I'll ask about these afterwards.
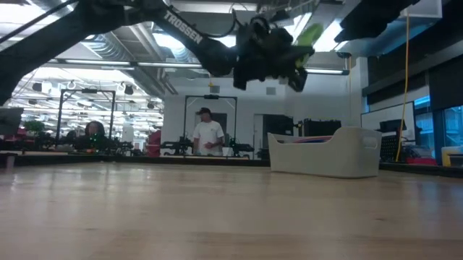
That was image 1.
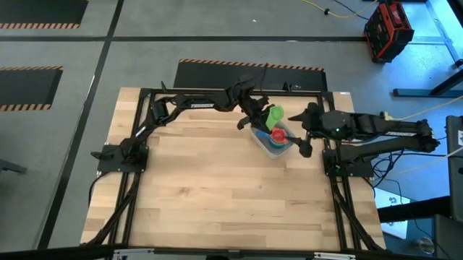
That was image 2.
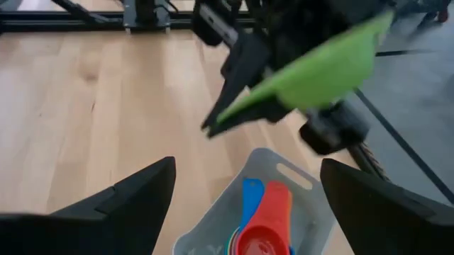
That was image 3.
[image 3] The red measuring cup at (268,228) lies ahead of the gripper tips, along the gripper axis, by 123mm.
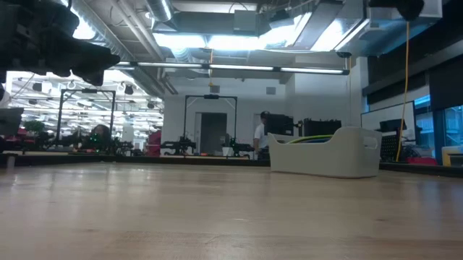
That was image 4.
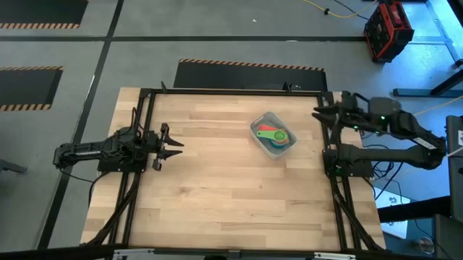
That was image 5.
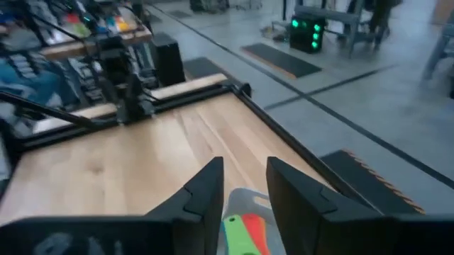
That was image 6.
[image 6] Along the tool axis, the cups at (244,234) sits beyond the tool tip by 184mm.
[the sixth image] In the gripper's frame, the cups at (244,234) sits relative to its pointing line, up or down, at 228mm down.
